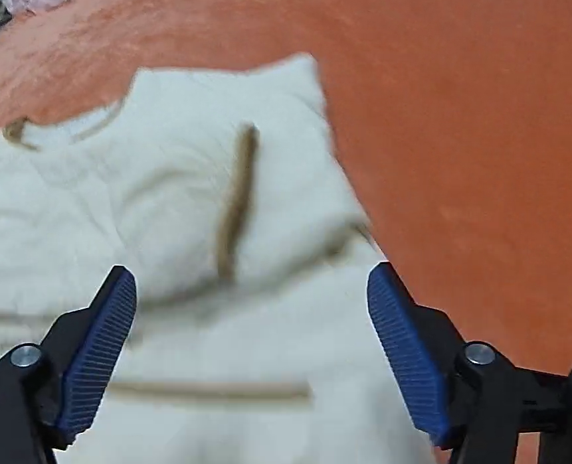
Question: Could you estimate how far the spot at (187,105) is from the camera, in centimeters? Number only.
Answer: 32.2

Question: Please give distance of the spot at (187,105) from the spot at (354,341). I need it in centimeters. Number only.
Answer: 23.9

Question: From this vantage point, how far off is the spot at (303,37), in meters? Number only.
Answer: 0.433

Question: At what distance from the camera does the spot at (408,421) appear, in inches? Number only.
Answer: 5.7

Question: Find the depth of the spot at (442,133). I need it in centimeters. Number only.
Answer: 28.4

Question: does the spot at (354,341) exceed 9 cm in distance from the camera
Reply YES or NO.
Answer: YES.

